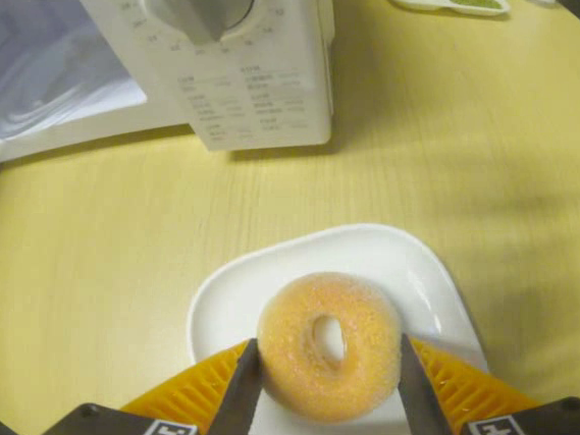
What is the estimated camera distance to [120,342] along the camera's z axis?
172 mm

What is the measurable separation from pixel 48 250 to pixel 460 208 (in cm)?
30.6

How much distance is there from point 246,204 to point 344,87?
0.125 m

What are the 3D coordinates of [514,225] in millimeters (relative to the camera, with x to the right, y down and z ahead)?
(129, 6, 157)

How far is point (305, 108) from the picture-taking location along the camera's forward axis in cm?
16.0

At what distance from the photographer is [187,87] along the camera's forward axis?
144 millimetres

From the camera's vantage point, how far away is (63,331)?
18.2 centimetres

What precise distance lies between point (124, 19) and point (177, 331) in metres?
0.180

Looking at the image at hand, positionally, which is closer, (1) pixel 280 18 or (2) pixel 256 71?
(1) pixel 280 18

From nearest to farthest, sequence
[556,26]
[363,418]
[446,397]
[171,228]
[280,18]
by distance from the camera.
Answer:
1. [446,397]
2. [280,18]
3. [363,418]
4. [171,228]
5. [556,26]

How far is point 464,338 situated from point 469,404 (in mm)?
65

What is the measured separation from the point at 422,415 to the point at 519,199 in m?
0.152

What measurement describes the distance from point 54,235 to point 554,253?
359mm

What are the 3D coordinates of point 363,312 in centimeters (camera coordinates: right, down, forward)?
(3.1, 4.6, 13.2)

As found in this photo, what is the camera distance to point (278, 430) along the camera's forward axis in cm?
13.0

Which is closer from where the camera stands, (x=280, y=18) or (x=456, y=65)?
(x=280, y=18)

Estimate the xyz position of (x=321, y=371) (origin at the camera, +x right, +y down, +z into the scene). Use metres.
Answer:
(0.012, 0.073, 0.122)

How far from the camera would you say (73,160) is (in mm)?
254

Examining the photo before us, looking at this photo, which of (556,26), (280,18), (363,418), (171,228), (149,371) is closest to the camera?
(280,18)

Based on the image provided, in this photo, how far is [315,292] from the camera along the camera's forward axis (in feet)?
0.453

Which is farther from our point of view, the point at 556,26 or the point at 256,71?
the point at 556,26

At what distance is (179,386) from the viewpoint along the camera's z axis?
0.099m

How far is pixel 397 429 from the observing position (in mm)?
120
